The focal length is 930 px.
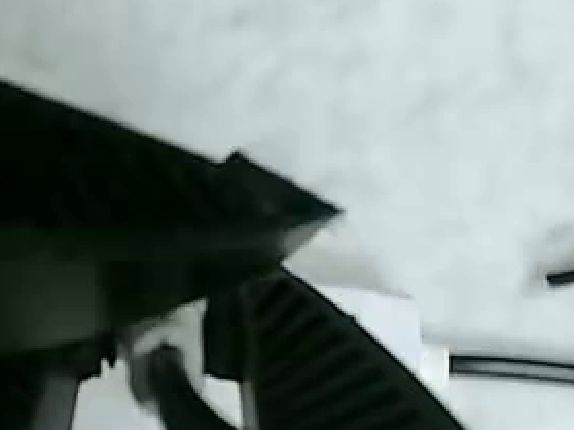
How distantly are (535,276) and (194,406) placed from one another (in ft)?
0.538

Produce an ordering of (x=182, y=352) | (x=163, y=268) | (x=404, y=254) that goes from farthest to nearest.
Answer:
(x=404, y=254) > (x=182, y=352) > (x=163, y=268)

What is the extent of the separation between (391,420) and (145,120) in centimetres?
16.0

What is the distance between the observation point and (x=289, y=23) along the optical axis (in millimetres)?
263

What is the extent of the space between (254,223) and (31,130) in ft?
0.087

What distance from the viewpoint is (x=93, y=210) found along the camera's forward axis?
0.295 ft

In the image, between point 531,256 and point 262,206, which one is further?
point 531,256

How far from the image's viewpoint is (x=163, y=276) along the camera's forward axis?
0.094 metres

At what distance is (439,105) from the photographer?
0.851 feet

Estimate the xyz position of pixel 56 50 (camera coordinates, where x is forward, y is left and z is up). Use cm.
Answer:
(24.8, 6.3, 4.5)

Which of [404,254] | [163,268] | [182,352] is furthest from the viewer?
[404,254]

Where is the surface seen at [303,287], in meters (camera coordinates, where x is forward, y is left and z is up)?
(0.123, -0.002, -0.009)

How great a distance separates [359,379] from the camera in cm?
10.5

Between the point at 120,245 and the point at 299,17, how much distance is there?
186mm

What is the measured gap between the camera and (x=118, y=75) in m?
0.249

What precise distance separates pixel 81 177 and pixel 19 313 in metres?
0.016

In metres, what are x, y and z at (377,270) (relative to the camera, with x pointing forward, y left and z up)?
(0.240, -0.022, -0.014)

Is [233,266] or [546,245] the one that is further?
[546,245]

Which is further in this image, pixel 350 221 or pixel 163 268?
pixel 350 221

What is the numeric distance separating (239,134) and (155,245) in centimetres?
15.8

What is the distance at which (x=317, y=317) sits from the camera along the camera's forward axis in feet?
0.381

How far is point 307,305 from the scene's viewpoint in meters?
0.119

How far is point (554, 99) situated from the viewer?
265 millimetres
